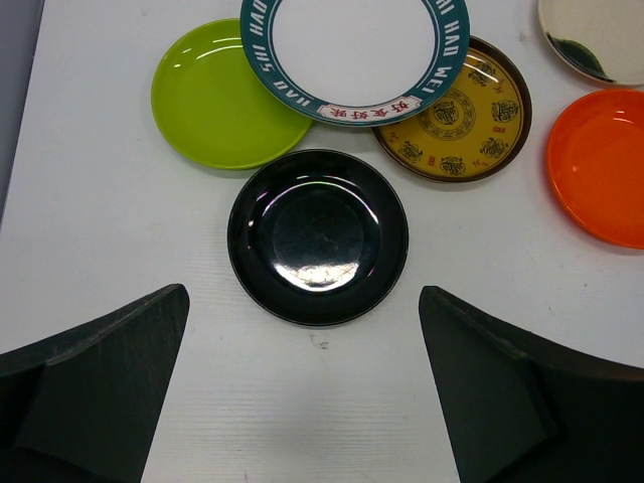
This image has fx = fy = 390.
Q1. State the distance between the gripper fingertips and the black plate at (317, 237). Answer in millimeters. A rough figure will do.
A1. 188 millimetres

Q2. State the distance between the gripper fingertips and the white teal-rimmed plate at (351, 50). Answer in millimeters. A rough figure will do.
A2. 282 millimetres

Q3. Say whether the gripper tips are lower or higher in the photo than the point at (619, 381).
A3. higher

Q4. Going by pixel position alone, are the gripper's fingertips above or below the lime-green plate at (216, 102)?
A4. below

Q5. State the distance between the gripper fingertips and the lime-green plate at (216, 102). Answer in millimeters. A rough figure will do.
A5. 276 millimetres

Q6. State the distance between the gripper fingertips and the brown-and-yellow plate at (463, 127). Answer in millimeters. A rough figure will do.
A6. 283 millimetres

